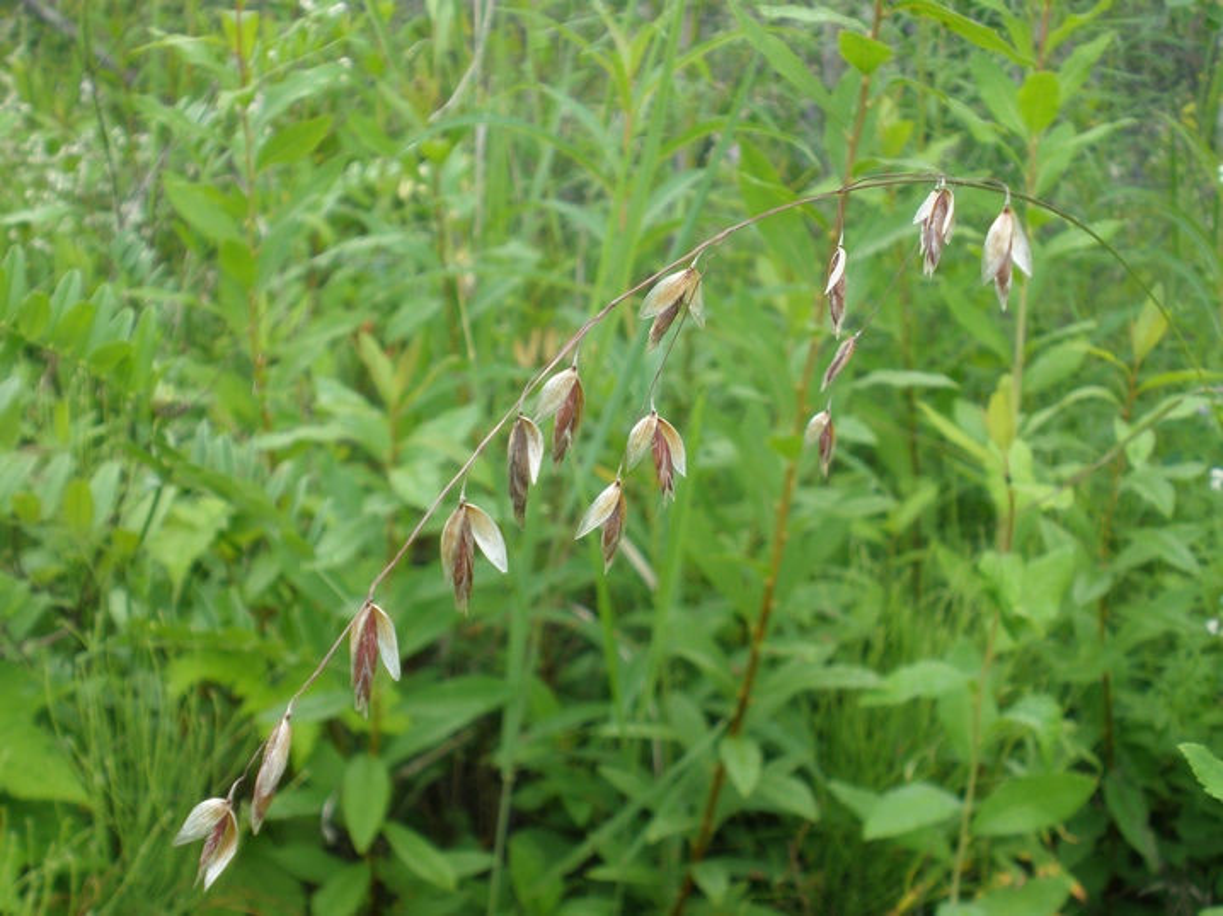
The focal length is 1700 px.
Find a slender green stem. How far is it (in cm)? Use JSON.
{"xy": [971, 761], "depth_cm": 42.8}
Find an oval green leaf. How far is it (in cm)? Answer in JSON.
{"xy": [1033, 804], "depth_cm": 42.3}
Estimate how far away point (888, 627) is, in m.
0.510
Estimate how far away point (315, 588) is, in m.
0.448
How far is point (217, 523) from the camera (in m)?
0.460
